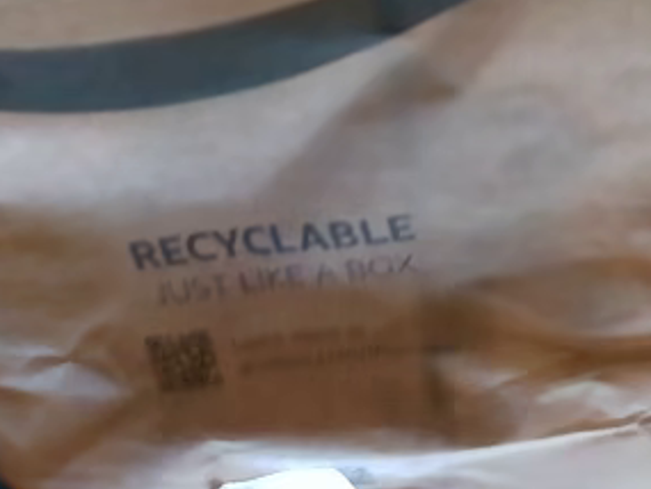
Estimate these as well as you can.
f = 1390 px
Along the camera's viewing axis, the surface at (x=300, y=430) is 0.479 m out.
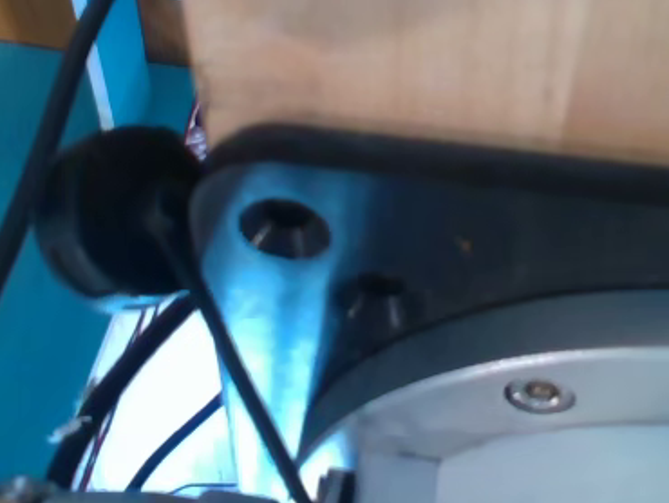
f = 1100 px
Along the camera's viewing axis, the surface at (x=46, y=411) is 1.057 m out.
